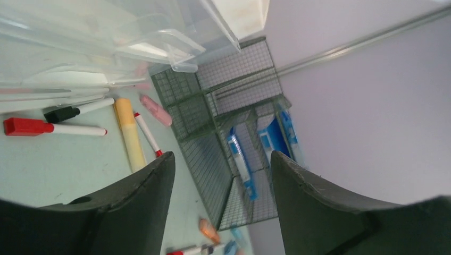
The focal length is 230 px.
Suppose the yellow highlighter seen at (123, 105) were carried across to the other side of the gripper. Would the gripper then be to the left of it, as the camera sees it?
yes
Which way, right or left, should the yellow highlighter seen at (123, 105) be pushed, as seen from the camera, to bring it to the middle of the picture?
right
